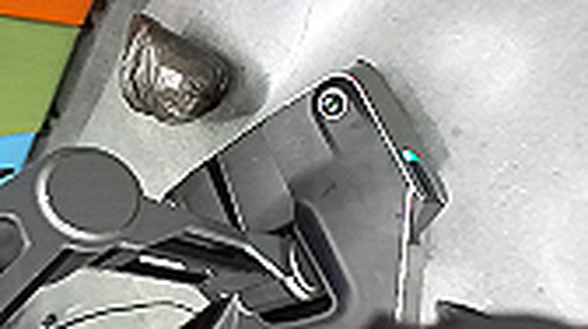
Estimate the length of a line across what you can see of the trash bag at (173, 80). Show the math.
Actual size: about 28.1 cm
Edge pixels: (125, 54), (214, 103)
Size in the image = sqrt((214 - 125)^2 + (103 - 54)^2) = 102 px
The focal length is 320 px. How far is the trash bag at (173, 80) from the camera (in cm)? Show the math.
Distance = focal length * actual size / size in the image = 320 * 28.1 / 102 = 88.2 cm
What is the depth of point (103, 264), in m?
0.37
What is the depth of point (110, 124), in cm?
132.0
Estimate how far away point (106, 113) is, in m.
1.31
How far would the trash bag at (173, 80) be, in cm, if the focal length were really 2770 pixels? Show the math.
Distance = focal length * actual size / size in the image = 2770 * 28.1 / 102 = 763.1 cm
